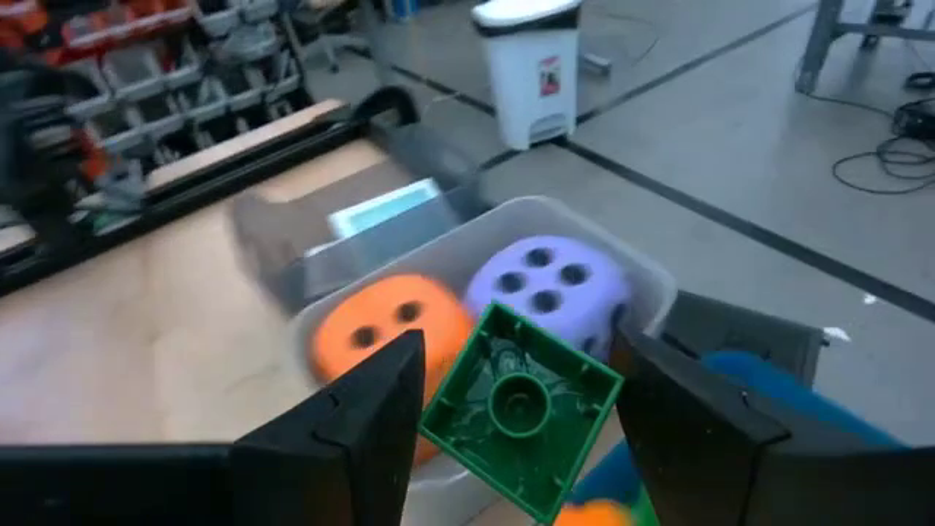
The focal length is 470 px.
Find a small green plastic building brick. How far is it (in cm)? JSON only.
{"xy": [520, 406], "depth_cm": 10.2}
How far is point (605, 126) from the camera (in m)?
2.242
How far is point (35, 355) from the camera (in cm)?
43.1
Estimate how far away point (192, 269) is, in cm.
49.1
